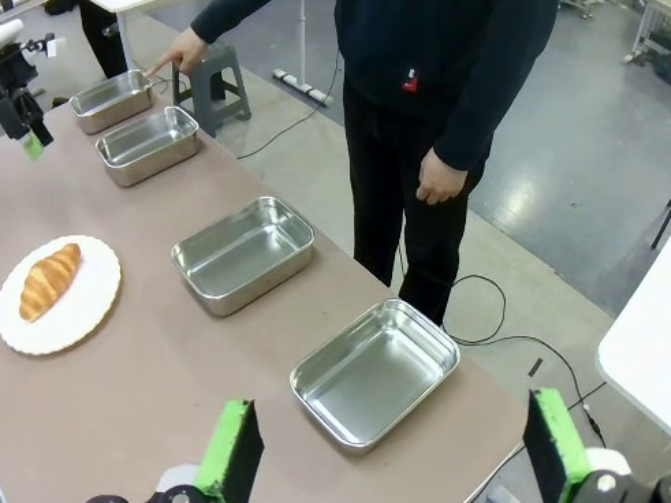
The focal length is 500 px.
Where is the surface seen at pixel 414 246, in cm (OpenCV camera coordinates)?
(20.0, -1.3, 124.1)

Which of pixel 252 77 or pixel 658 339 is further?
pixel 252 77

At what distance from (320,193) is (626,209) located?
1.480 m

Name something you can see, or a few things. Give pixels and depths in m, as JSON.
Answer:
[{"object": "bread", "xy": [49, 279], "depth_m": 0.659}]

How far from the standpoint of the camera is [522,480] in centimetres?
132.1

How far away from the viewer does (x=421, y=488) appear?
0.503 meters

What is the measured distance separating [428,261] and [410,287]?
16.2 centimetres

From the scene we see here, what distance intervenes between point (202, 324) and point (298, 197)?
156.2 cm

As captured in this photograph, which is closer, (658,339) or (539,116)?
(658,339)

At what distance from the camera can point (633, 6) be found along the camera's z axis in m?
4.053

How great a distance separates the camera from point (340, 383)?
0.596 meters

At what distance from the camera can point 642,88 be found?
3024 millimetres

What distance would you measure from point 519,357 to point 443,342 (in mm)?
1137

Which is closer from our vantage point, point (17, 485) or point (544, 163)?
point (17, 485)

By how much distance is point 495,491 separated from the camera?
4.259 feet

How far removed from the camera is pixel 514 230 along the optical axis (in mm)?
2000

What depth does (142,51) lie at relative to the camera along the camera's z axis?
3165mm

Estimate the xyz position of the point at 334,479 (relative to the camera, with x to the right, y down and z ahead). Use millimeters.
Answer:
(-4, 253, 513)
